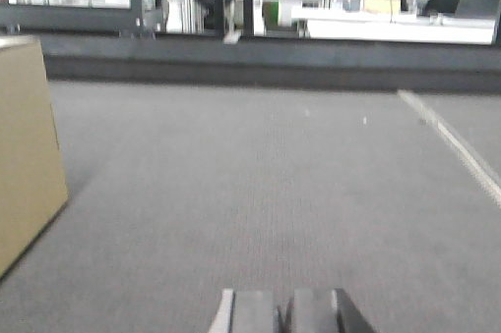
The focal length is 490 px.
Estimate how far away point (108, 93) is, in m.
0.849
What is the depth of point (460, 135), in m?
0.714
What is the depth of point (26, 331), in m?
0.312
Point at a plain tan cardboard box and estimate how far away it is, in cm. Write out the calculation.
Pixel: (15, 186)
Endpoints: (15, 37), (15, 259)
Size in the image = 259 - 37 = 222 px
True size: about 17.1 cm
Depth = focal length * true size / size in the image = 490 * 17.1 / 222 = 37.7 cm
